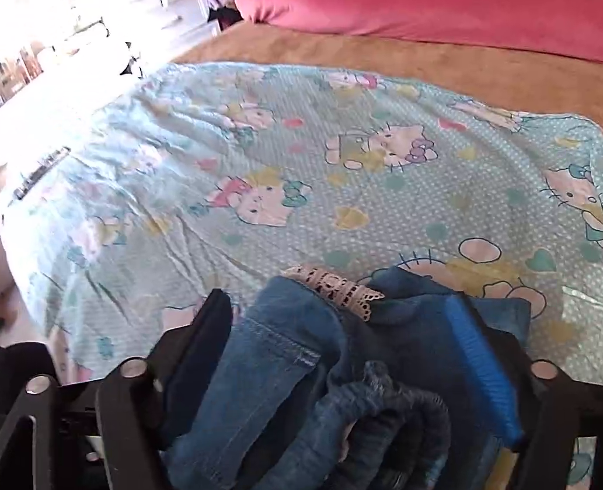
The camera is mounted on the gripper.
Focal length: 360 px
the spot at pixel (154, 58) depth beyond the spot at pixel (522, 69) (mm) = 979
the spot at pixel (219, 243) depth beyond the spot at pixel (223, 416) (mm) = 157
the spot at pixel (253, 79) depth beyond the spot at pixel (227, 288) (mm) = 300
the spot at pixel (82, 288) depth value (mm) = 346
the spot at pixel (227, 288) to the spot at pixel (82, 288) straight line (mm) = 187
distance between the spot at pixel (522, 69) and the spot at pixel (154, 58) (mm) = 1559
